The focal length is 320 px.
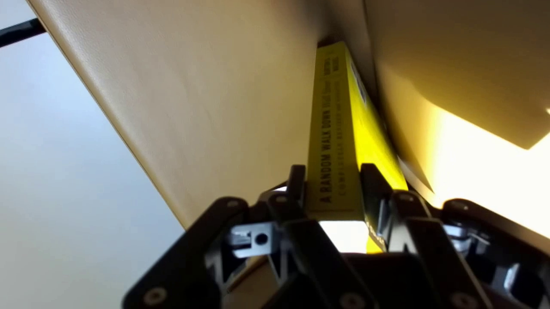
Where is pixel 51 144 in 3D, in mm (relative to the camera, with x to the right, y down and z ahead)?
(-1046, -50, 1461)

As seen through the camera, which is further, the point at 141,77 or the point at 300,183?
the point at 141,77

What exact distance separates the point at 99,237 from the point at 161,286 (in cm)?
197.9

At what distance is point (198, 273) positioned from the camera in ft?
0.288

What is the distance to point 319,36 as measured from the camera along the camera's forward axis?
31.5cm

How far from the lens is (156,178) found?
1.099 feet

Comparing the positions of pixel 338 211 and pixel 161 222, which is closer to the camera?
pixel 338 211

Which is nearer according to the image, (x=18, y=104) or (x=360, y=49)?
(x=360, y=49)

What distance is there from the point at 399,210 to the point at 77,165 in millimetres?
1740

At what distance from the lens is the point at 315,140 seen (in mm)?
190

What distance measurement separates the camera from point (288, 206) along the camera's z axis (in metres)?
0.122

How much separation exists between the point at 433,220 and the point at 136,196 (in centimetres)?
179.4

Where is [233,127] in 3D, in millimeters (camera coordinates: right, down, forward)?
(-46, -30, 334)

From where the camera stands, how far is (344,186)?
0.156 metres

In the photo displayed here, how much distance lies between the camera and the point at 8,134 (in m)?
1.398

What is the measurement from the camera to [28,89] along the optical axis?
4.388ft

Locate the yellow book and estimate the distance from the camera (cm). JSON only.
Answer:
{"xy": [333, 124], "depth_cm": 20.0}

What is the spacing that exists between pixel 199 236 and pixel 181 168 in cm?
24.9
